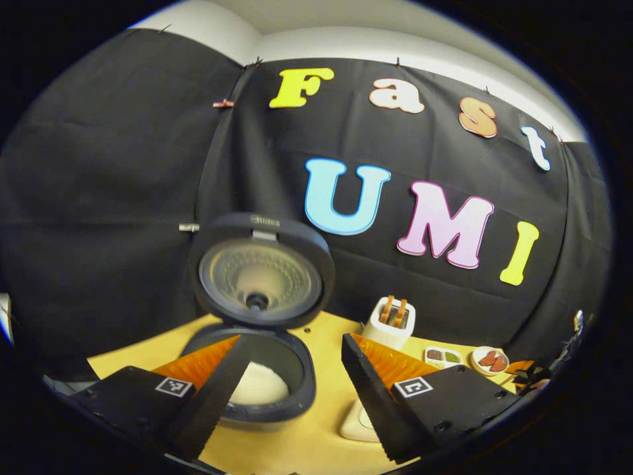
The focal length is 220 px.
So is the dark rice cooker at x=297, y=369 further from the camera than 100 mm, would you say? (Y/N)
Y
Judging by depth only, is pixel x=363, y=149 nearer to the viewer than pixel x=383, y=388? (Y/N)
N
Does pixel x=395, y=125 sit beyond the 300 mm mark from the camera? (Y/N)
Y
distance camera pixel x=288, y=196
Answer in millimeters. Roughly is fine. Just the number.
828
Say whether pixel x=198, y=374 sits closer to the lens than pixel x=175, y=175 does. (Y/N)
Y
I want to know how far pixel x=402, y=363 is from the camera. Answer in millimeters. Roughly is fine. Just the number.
91
